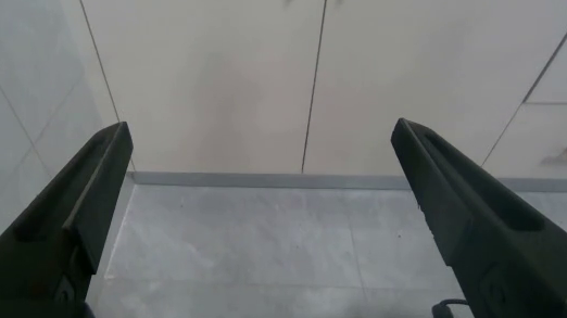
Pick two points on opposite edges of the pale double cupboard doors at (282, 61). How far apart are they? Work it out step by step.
Real size ≈ 83.9 cm
Edge pixels: (102, 61), (545, 61)
Size in pixels = 545 - 102 = 443 px
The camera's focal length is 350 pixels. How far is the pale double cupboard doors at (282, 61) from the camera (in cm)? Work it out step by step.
Depth = focal length · real size / size in pixels = 350 · 83.9 / 443 = 66.3 cm
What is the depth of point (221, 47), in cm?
63.7
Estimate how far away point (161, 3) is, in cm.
58.7
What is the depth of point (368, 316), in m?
0.707
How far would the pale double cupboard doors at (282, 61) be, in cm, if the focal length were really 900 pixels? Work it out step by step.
Depth = focal length · real size / size in pixels = 900 · 83.9 / 443 = 170.5 cm
